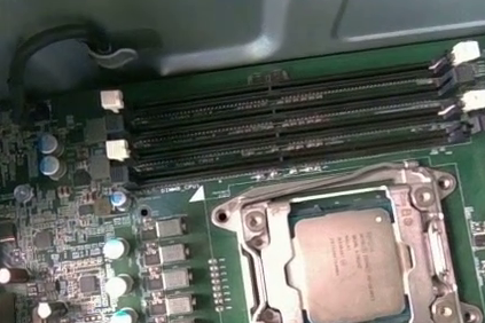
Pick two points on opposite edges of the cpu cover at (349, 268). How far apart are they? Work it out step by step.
Real span ≈ 8.3 cm
Opposite edges: (244, 287), (448, 251)
Span in the image = √((448 - 244)² + (287 - 251)²) = 207 px
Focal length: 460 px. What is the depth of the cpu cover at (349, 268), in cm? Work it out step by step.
Distance = focal length × real span / span in the image = 460 × 8.3 / 207 = 18.4 cm
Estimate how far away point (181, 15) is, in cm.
16.1
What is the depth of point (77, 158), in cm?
19.2
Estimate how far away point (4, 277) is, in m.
0.175
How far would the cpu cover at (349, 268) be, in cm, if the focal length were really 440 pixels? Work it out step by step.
Distance = focal length × real span / span in the image = 440 × 8.3 / 207 = 17.6 cm
